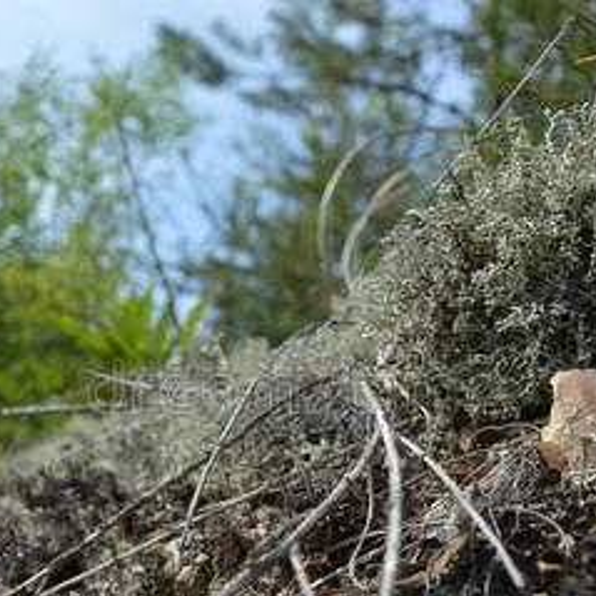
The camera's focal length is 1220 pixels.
How wide is the thin stick at column 158, row 490 from the gripper's point of view? Measure in cm. Leave out the unit. -> 0.3
